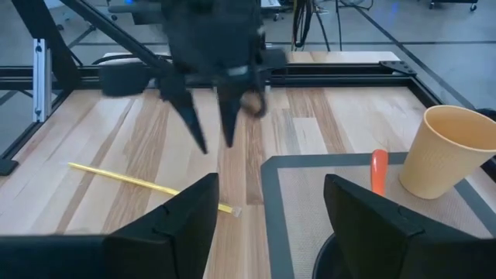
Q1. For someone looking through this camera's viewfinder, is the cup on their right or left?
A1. right

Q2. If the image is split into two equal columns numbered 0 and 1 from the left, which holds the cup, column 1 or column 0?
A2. column 1

